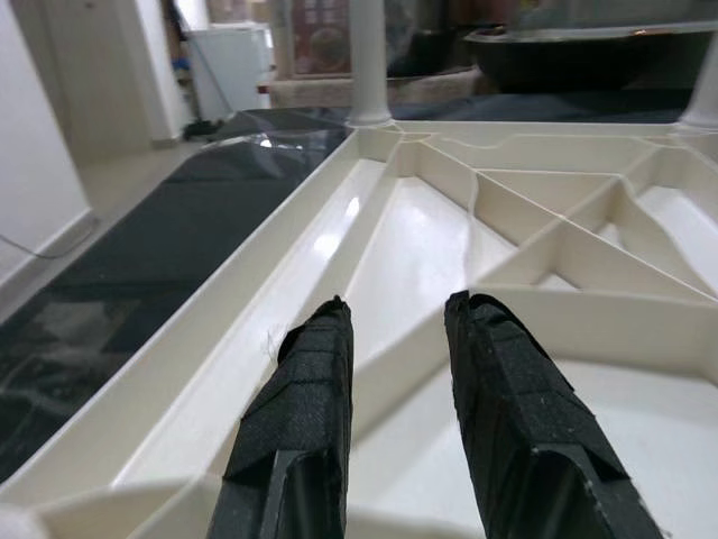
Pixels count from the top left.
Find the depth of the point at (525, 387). About 6.6 centimetres.
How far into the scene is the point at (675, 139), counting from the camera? About 35.6 centimetres.
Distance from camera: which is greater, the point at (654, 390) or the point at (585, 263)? The point at (585, 263).
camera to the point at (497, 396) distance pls About 6.7 centimetres.
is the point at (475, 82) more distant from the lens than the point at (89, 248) Yes.
